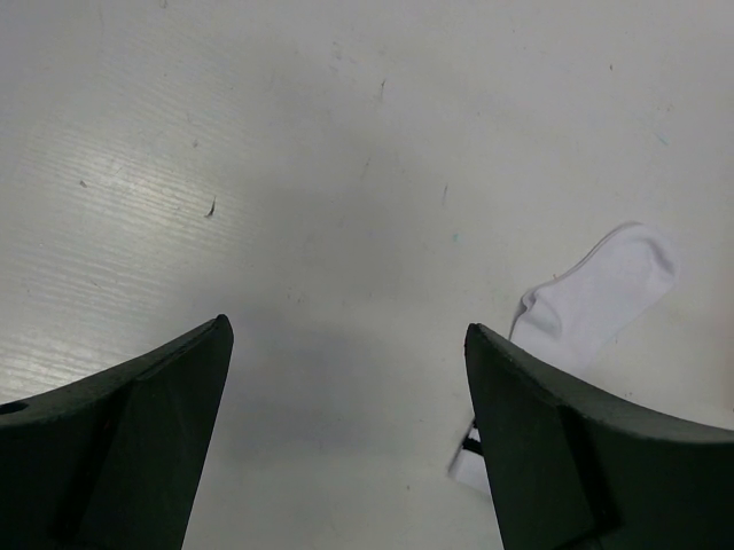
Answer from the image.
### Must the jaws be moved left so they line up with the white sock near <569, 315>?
no

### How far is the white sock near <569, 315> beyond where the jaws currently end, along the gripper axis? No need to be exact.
about 0.14 m

